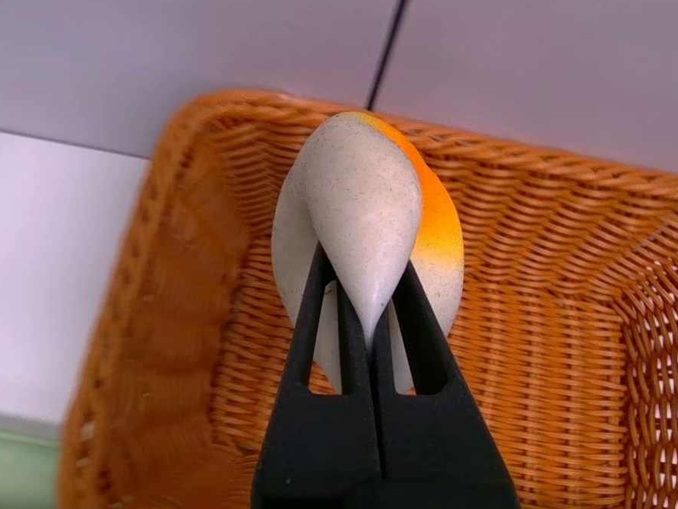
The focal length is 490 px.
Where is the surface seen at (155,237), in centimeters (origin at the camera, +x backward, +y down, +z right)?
(-19.8, -0.7, -7.5)

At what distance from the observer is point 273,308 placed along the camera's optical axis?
26.9 cm

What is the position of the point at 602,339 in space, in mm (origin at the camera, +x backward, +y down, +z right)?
(-288, 49, 150)

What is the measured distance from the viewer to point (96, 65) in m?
0.237

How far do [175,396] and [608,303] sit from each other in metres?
0.246

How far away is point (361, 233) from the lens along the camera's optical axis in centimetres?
10.2

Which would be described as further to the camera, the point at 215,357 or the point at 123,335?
the point at 215,357

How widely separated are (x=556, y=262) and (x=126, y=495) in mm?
237

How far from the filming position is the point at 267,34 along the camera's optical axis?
0.211 meters

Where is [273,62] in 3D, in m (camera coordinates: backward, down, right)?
(-0.224, -0.087, -0.030)

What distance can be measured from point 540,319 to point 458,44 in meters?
0.161

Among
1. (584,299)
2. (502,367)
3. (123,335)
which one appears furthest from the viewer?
(584,299)

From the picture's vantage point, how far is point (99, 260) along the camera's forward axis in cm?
28.4

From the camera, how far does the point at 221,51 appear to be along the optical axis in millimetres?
221

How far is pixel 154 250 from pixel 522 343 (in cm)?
20.4

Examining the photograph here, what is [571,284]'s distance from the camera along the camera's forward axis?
28.9cm

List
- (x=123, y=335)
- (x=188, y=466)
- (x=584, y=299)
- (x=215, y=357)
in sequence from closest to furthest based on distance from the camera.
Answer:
(x=123, y=335) → (x=188, y=466) → (x=215, y=357) → (x=584, y=299)

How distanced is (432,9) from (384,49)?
0.085ft

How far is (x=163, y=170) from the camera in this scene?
0.205 meters

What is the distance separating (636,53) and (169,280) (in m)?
0.213

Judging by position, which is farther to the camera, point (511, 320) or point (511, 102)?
point (511, 320)

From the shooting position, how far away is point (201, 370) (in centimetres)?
24.1

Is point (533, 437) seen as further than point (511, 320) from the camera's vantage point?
No
